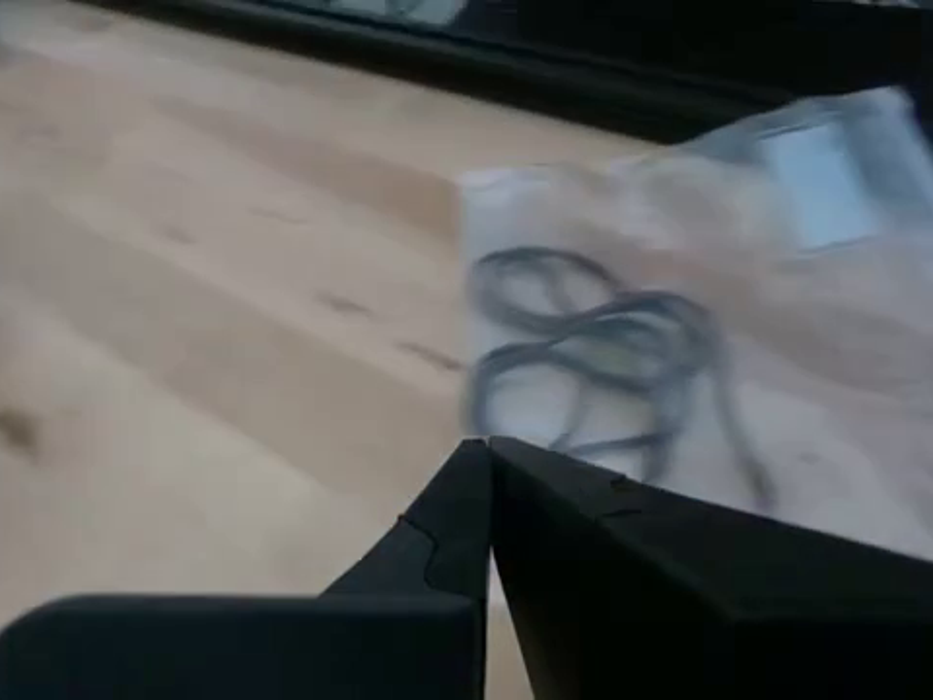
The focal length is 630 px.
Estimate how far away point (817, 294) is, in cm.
19.3
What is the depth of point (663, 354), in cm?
19.1
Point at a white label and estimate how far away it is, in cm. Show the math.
Location: (805, 154)
Edge pixels: (786, 199), (856, 172)
Apparent size = √((856 - 786)² + (199 - 172)²) = 75 px
True size ≈ 2.3 cm
Distance = focal length × true size / apparent size = 630 × 2.3 / 75 = 19.3 cm
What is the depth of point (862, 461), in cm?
16.6
